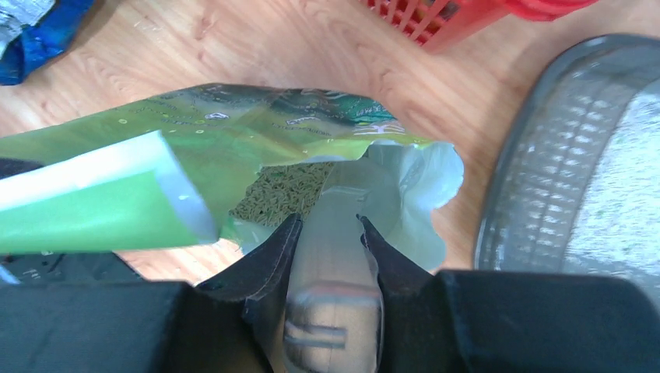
Identify whichever of point [131, 172] and point [166, 62] lies farther from the camera.
Point [166, 62]
Is point [453, 89] or point [77, 277] the nearer one?
Point [453, 89]
Depth reading at point [117, 238]?
84 mm
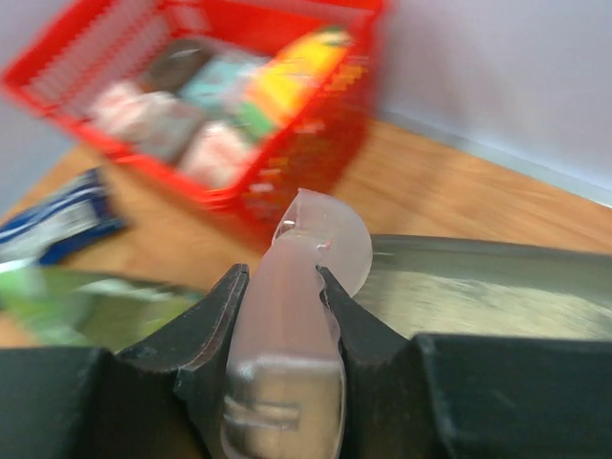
Identify whichever of point [333, 166] and point [242, 360] lies farther from the camera.
Point [333, 166]
Is point [304, 258] or point [54, 202] the nearer one?
Point [304, 258]
Depth reading at point [579, 184]?
553 mm
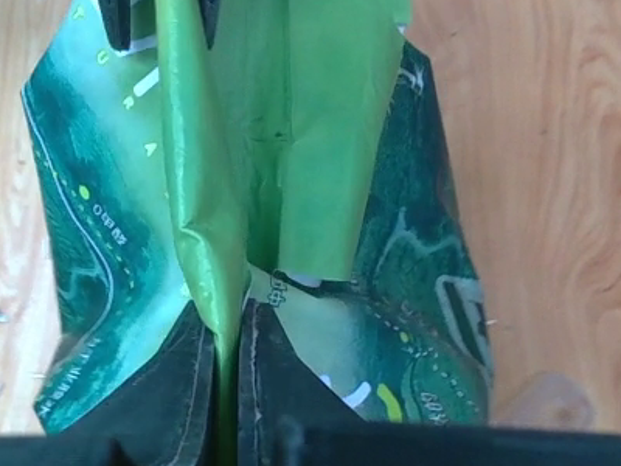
Identify whichever of point [20, 333] and point [617, 89] lies farther from the camera.
Point [617, 89]
Is point [10, 73] or point [530, 406] the nearer one?
Point [530, 406]
Depth reading at point [228, 409]?
105 mm
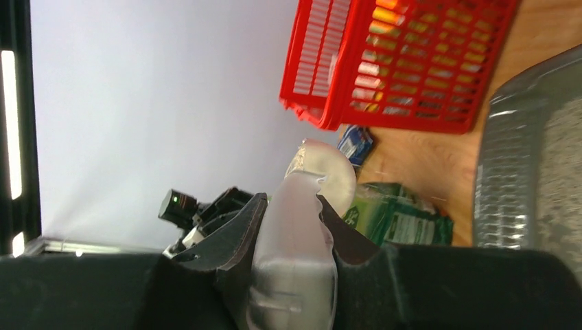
Identify whichever of point [338, 245] and point [280, 132] lies farther from the camera.
Point [280, 132]
Is point [246, 156] or point [379, 34] the nearer one?
Point [379, 34]
Depth reading at point [537, 36]?
366 mm
